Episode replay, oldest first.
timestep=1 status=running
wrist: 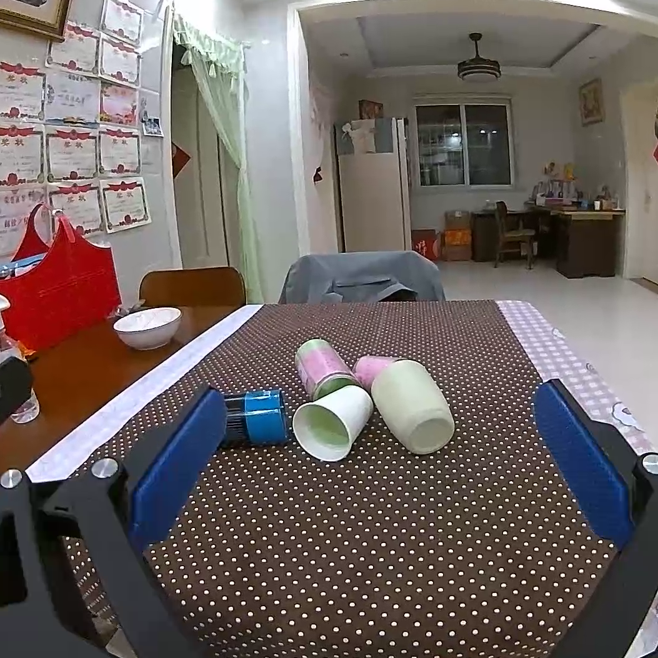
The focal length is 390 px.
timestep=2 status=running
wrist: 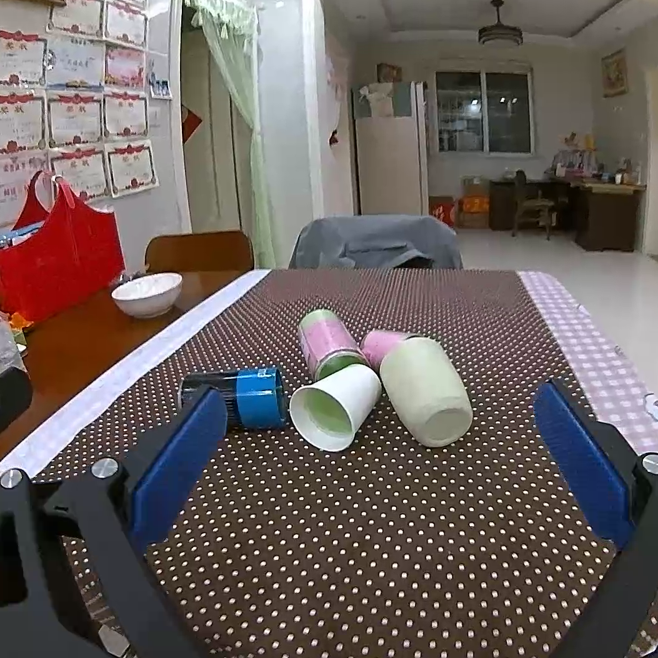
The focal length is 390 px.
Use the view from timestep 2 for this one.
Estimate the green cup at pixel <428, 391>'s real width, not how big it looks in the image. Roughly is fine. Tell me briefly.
About 7 centimeters.

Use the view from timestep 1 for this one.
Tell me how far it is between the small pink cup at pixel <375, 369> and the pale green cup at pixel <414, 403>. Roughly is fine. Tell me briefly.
Approximately 10 centimeters.

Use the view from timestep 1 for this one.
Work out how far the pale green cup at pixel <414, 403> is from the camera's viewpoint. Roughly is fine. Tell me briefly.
About 40 centimeters from the camera.

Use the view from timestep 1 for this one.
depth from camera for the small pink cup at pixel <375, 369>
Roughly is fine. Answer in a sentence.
It's about 49 centimeters away.

